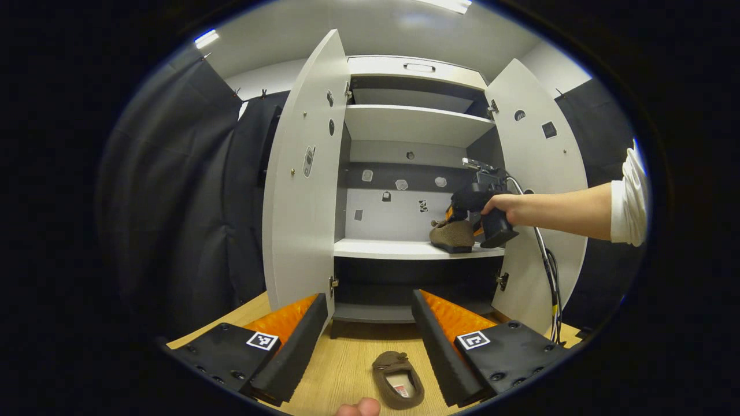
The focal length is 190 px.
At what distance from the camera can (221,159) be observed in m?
0.692

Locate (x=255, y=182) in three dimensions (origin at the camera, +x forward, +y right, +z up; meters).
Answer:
(0.819, -0.592, 0.166)

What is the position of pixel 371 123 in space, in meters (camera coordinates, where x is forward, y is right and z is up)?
(0.585, 0.006, 0.348)

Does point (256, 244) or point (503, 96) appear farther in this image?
point (256, 244)

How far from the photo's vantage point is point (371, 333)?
0.469m

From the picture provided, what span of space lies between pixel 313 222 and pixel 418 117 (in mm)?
494

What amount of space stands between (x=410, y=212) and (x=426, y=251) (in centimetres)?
29.4

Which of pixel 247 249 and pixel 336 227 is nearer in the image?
pixel 336 227

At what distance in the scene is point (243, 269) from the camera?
2.487 ft

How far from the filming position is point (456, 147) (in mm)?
692

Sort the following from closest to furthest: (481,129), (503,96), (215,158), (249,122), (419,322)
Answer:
1. (419,322)
2. (503,96)
3. (481,129)
4. (215,158)
5. (249,122)

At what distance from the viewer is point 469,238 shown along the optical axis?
38.8cm

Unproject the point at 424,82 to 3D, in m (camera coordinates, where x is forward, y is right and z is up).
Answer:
(0.484, 0.193, 0.519)

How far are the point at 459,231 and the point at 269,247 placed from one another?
1.292 feet

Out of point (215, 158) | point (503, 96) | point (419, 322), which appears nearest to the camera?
point (419, 322)

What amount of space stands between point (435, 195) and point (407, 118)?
1.183ft

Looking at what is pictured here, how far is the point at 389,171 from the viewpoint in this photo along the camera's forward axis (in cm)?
72.1

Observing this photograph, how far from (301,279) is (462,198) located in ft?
1.141

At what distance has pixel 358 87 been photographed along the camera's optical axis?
55.2 cm

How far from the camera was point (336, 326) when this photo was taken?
44.8cm

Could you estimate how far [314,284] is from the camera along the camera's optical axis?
0.294m

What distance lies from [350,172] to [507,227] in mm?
606

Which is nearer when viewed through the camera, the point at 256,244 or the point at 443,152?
the point at 443,152
